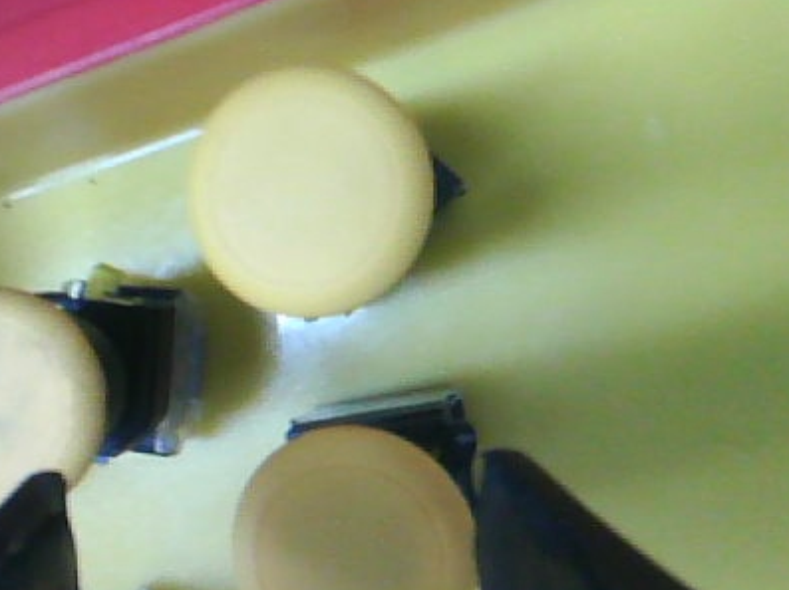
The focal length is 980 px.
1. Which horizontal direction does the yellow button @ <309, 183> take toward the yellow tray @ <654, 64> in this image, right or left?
Right.
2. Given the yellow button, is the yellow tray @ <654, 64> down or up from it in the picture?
Up.
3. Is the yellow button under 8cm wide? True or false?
True.
